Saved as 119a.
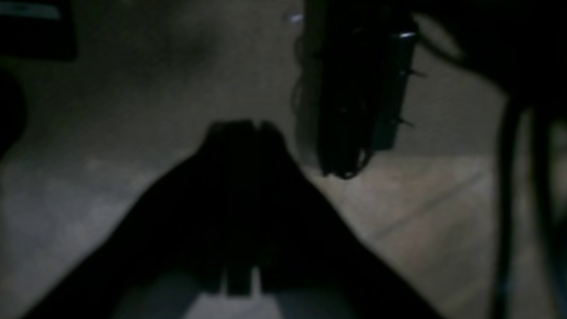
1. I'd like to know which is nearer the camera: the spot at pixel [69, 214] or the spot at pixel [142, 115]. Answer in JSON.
{"estimate": "spot at pixel [142, 115]"}
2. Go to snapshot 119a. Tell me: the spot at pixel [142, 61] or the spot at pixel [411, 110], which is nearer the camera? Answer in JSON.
{"estimate": "spot at pixel [142, 61]"}
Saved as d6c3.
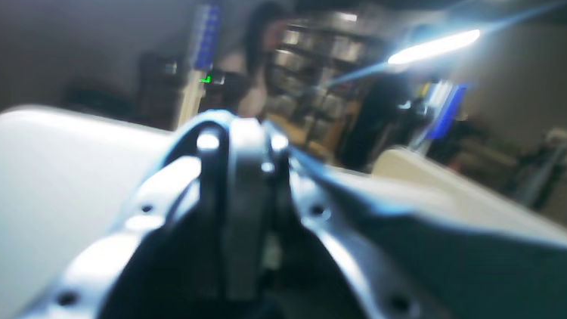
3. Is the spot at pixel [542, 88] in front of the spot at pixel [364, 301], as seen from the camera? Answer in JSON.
{"estimate": false}
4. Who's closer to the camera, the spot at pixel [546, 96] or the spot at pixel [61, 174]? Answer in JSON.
{"estimate": "spot at pixel [61, 174]"}
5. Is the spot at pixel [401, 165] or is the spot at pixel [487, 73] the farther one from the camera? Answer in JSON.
{"estimate": "spot at pixel [487, 73]"}
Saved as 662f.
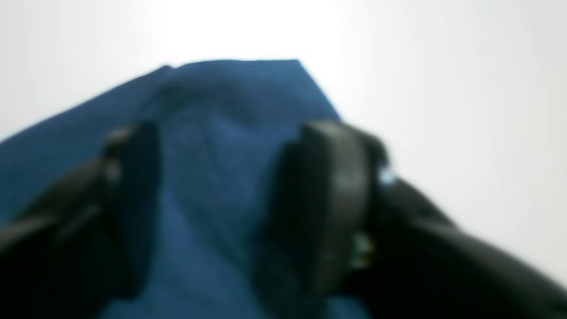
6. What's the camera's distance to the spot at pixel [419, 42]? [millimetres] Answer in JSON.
{"estimate_mm": 136}
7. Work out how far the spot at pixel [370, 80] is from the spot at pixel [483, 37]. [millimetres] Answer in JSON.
{"estimate_mm": 41}
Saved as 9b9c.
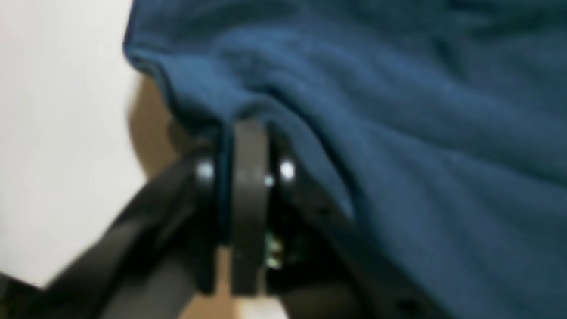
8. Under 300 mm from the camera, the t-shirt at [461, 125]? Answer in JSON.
{"estimate": true}
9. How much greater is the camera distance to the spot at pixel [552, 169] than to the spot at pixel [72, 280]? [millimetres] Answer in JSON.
{"estimate_mm": 104}
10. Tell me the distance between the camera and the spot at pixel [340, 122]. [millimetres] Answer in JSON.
{"estimate_mm": 150}
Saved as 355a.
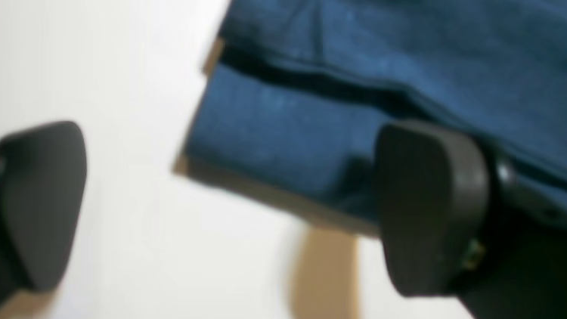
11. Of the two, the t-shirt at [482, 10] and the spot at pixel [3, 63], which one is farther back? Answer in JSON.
{"estimate": "t-shirt at [482, 10]"}
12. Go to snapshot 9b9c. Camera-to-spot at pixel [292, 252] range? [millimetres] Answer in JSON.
{"estimate_mm": 92}
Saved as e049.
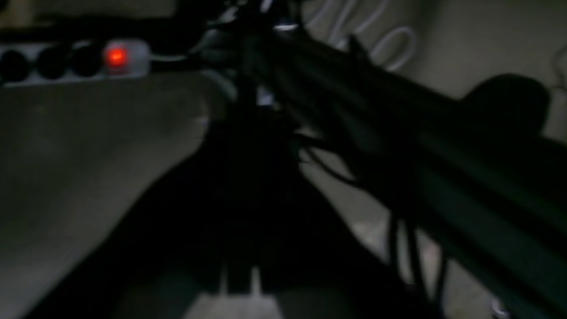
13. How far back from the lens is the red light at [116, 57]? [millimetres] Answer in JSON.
{"estimate_mm": 501}
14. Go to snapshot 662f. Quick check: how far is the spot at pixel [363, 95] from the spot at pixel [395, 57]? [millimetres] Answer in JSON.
{"estimate_mm": 16}
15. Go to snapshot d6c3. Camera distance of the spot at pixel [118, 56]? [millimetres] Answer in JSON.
{"estimate_mm": 1582}
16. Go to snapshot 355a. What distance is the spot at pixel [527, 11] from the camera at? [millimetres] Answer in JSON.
{"estimate_mm": 164}
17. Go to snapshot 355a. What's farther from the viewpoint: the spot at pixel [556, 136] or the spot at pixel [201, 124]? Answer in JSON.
{"estimate": "spot at pixel [556, 136]"}
